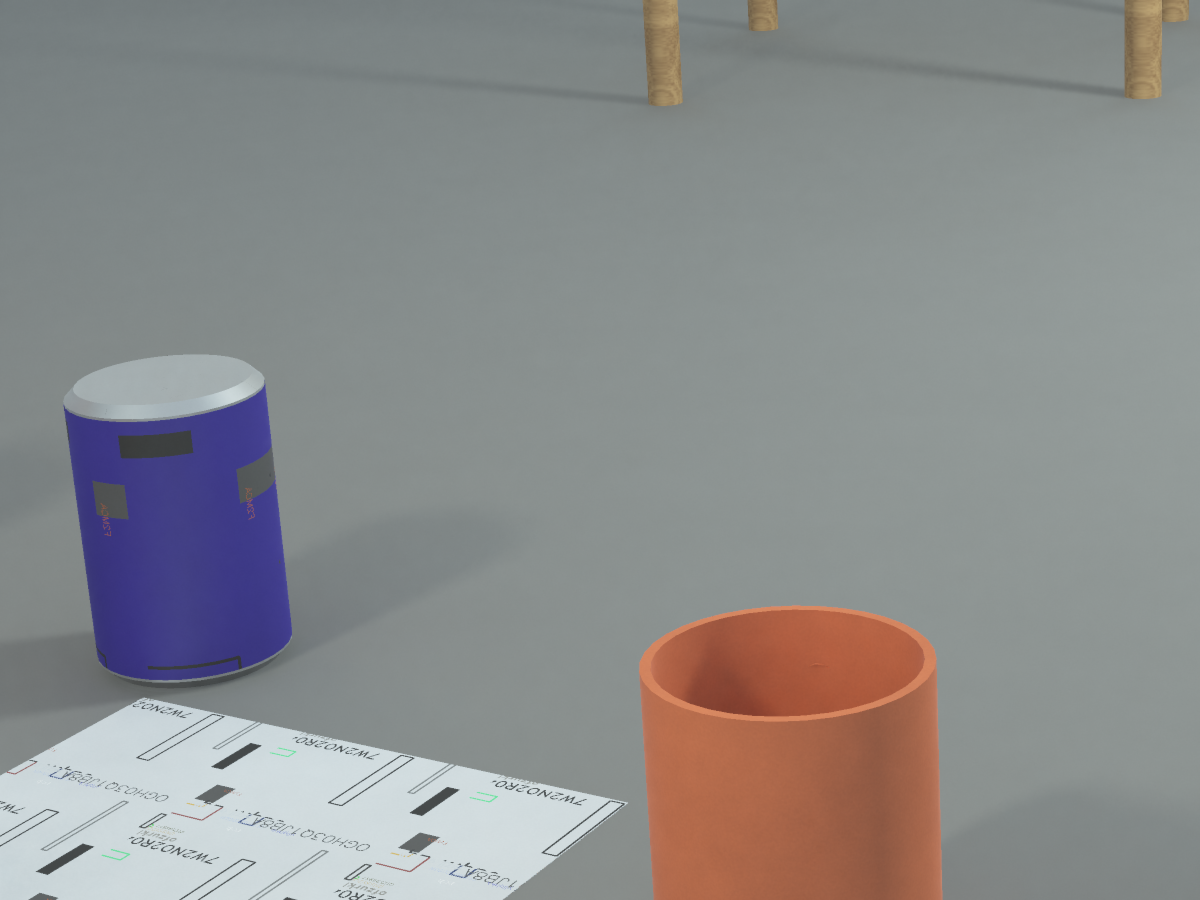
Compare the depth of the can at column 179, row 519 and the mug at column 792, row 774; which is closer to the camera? mug
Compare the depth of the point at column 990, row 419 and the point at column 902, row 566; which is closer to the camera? point at column 902, row 566
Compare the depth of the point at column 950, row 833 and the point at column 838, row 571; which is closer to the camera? point at column 950, row 833
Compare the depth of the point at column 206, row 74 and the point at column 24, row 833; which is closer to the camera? point at column 24, row 833
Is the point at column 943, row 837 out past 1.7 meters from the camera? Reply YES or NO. NO
